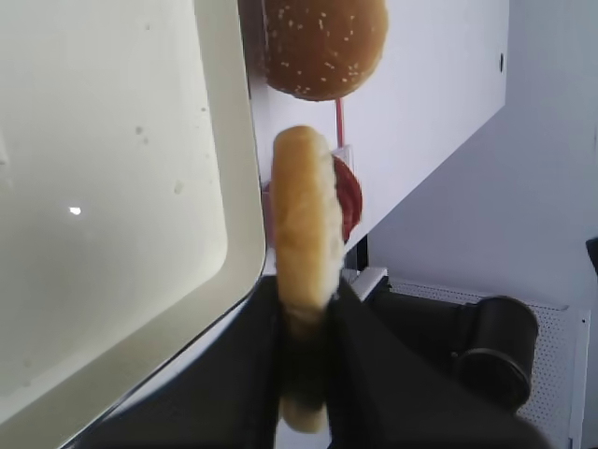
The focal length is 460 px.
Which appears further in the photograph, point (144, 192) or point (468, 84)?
point (468, 84)

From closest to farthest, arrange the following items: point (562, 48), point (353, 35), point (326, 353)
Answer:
point (326, 353)
point (353, 35)
point (562, 48)

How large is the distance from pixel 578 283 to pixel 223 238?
5.658 ft

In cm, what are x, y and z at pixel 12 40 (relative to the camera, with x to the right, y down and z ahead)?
(-10.8, -6.1, 17.4)

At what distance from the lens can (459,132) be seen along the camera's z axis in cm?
94.9

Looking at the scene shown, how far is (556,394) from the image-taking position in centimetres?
168.6

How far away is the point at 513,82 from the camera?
4.946 feet

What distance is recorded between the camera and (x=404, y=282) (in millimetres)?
1956

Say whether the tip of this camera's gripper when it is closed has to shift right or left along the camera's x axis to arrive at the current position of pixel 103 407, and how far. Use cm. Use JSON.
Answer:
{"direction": "left", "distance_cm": 8.4}

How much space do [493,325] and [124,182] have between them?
1.157 feet

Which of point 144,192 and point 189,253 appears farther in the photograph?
point 189,253

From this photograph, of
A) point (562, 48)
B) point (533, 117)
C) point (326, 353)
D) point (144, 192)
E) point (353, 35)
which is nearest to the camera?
point (326, 353)

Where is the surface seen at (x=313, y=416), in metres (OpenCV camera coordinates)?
(0.003, 0.050, 0.109)

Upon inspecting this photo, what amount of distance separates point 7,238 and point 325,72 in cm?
17.8

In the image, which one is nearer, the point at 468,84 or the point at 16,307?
the point at 16,307

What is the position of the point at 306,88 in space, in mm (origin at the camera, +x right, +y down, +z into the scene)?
(4, -69, 276)

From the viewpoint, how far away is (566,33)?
1.40m

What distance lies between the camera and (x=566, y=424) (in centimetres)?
167.8

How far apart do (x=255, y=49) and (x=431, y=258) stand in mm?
1724

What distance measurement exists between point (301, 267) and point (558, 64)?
1620 mm

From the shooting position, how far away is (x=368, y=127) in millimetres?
507

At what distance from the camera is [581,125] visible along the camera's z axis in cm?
146.6

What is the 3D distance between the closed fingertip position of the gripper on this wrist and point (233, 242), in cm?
18.3

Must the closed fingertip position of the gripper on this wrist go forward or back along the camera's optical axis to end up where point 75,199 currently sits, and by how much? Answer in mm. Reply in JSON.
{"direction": "forward", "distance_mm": 79}

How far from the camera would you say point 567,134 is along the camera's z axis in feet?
4.89

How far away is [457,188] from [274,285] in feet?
5.62

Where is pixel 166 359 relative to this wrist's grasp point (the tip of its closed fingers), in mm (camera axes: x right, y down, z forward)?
(-66, 48, 103)
